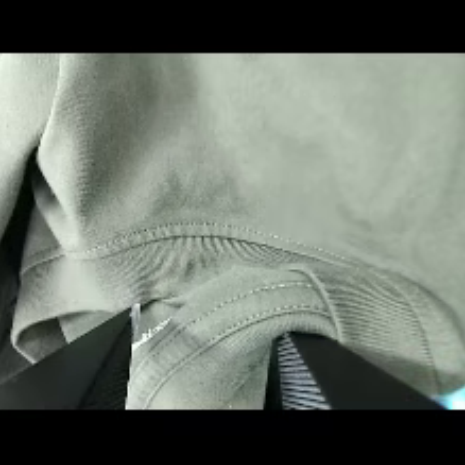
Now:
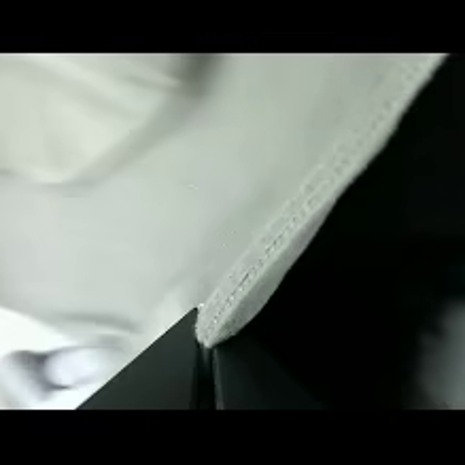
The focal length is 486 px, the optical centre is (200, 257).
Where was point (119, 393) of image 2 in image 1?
on the gripper
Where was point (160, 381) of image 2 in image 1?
on the gripper
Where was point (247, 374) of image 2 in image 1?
on the gripper
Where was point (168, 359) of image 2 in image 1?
on the gripper
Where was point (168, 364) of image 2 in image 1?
on the gripper
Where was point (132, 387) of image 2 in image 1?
on the gripper
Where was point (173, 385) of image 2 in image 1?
on the gripper
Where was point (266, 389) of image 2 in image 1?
on the gripper
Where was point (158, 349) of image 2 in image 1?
on the gripper
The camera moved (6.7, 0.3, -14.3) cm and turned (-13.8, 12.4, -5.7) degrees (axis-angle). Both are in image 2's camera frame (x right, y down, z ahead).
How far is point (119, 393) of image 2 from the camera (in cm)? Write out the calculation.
Same point in image 1: it moves with the camera, so can't triangulate
Depth by eye ≈ 13.0 cm
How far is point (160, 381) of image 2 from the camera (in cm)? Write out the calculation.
Same point in image 1: it moves with the camera, so can't triangulate
Depth by eye ≈ 13.6 cm
